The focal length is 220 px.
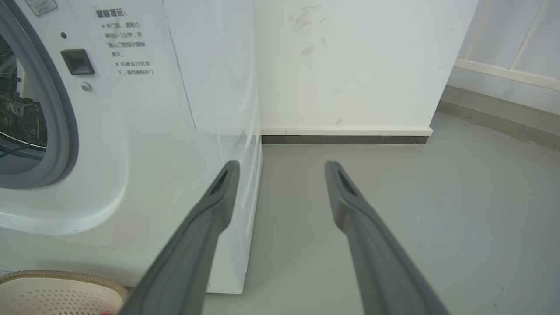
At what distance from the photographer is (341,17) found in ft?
2.230

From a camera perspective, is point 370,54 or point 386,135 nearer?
point 370,54

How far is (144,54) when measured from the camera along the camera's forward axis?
166 millimetres

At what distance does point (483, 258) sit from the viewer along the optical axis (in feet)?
1.689

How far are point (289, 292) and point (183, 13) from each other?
52.9cm

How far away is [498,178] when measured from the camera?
0.745 m

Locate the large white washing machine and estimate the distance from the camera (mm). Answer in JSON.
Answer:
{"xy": [144, 174], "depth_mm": 244}

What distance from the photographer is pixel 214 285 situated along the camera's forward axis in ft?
1.405

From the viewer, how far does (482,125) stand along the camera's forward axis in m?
1.040

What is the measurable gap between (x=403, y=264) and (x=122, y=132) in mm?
251

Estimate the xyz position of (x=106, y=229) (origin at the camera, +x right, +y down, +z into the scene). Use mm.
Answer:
(-258, 111, 314)

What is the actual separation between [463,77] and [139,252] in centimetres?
171.8

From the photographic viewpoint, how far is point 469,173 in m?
0.772

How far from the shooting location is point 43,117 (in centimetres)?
24.0

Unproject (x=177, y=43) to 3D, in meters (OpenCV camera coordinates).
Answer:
(-0.082, -0.090, 0.172)

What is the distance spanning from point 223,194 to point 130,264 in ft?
1.405

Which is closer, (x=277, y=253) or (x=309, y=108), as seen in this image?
(x=277, y=253)

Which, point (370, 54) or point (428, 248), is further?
point (370, 54)
